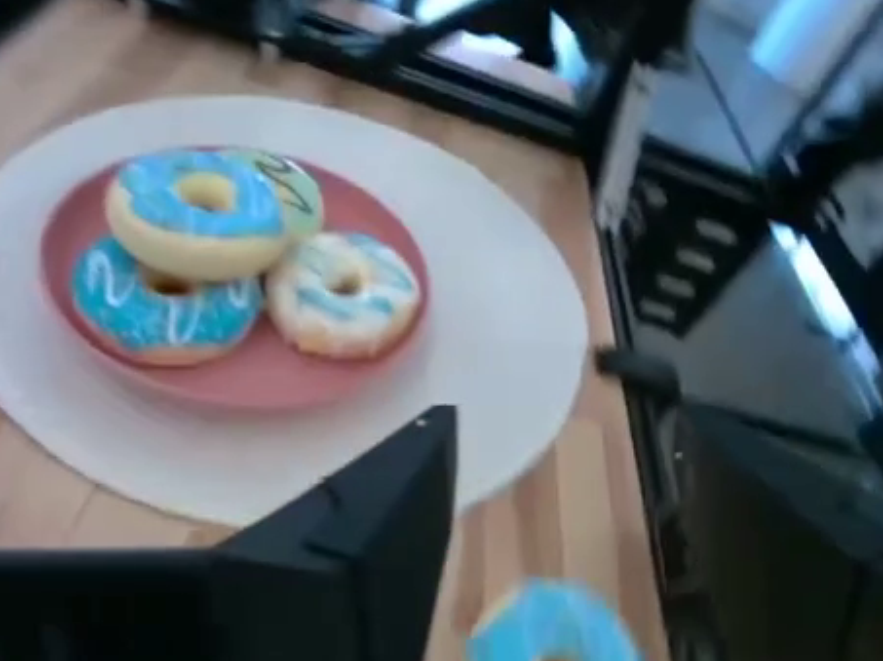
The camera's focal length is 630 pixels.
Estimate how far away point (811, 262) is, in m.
0.718
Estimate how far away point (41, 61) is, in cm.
45.0
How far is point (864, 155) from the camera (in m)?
0.667
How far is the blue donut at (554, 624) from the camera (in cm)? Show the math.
Physical size ≈ 6.4 cm
Edge pixels: (480, 624), (622, 624)
Size in the image = 622 - 480 = 142 px
Depth = focal length · physical size / size in the image = 630 · 6.4 / 142 = 28.4 cm
